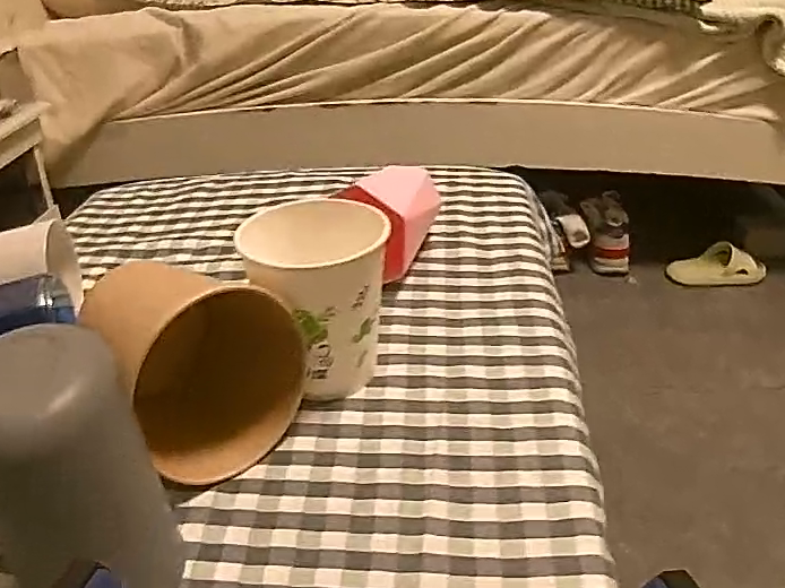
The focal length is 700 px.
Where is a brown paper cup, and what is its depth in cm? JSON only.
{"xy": [209, 356], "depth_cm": 35.0}
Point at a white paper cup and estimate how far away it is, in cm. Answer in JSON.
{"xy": [322, 295], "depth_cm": 30.0}
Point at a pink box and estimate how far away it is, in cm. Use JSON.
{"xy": [404, 192], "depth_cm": 41.8}
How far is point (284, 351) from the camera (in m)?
0.315
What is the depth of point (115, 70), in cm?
127.5
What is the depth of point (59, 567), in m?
0.214
